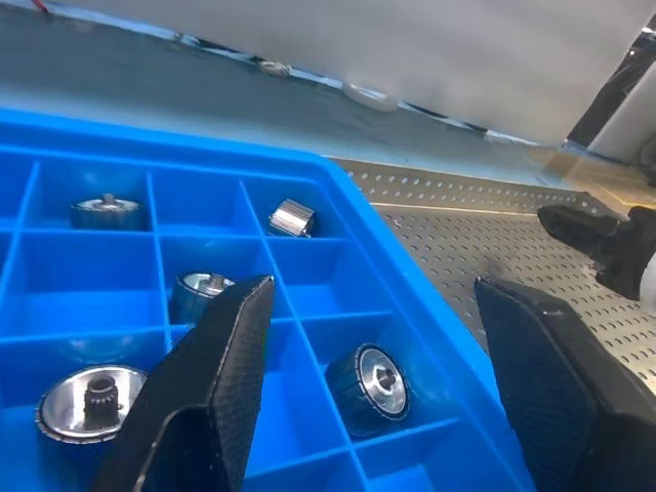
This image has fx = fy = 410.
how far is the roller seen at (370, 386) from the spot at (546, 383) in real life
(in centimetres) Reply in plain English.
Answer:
In the real scene, the spot at (546, 383) and the roller seen at (370, 386) are separated by 10.8 cm, point to point.
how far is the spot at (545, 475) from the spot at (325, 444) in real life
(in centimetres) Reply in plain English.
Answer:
In the real scene, the spot at (325, 444) and the spot at (545, 475) are separated by 8.9 cm, point to point.
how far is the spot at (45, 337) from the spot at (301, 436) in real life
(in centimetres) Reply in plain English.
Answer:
In the real scene, the spot at (301, 436) and the spot at (45, 337) are separated by 9.8 cm, point to point.
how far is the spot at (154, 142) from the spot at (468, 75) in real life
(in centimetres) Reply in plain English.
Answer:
In the real scene, the spot at (468, 75) and the spot at (154, 142) are separated by 60.9 cm, point to point.
